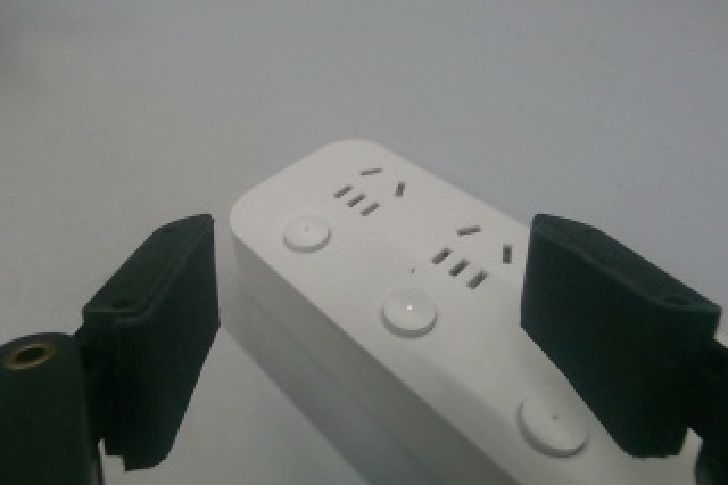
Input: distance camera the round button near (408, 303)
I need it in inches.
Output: 5.3 in
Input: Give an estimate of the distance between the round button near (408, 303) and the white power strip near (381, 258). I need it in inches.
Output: 0.7 in
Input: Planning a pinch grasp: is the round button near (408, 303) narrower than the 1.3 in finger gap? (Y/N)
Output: Y
